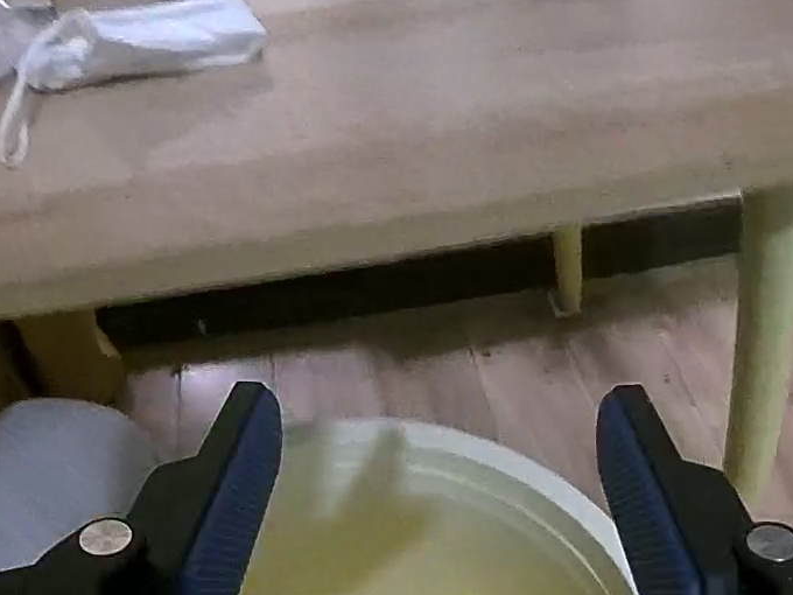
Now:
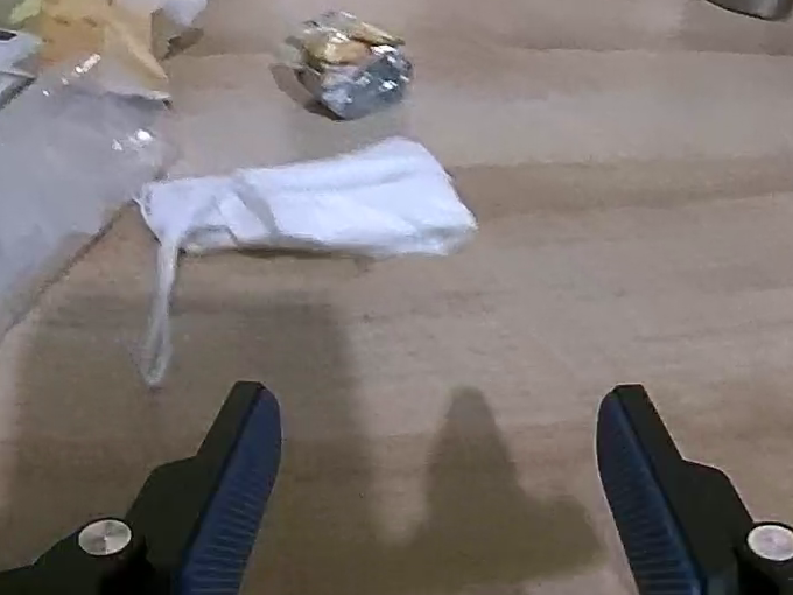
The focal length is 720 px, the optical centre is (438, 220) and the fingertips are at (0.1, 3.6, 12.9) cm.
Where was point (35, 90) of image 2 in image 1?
out of view
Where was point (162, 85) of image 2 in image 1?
out of view
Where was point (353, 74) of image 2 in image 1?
out of view
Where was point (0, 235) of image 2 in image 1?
out of view
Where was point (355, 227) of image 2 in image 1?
[165, 37]
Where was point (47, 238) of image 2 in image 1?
out of view
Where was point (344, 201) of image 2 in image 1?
[160, 23]
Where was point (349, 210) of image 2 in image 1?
[162, 29]
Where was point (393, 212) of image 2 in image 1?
[197, 27]
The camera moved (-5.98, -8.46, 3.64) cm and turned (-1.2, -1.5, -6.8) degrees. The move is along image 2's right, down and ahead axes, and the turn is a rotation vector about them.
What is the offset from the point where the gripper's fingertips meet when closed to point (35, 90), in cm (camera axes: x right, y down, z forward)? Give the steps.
In image 1: out of view, so can't triangulate
Estimated depth ≈ 25.4 cm
Right of the camera ≈ -16.2 cm
Down from the camera ≈ -5.2 cm
Offset = (right, down, depth) - fingertips = (-16.2, -5.2, 25.4) - (0.1, 3.6, 12.9) = (-16.3, -8.8, 12.5) cm
Would the fingertips close on that exact spot? no
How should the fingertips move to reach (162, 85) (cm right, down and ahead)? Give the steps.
In image 1: out of view, so can't triangulate
Estimated depth ≈ 27.0 cm
Right of the camera ≈ -11.0 cm
Down from the camera ≈ -5.4 cm
Offset = (right, down, depth) - fingertips = (-11.0, -5.4, 27.0) - (0.1, 3.6, 12.9) = (-11.1, -9.0, 14.1) cm
Would the fingertips close on that exact spot? no
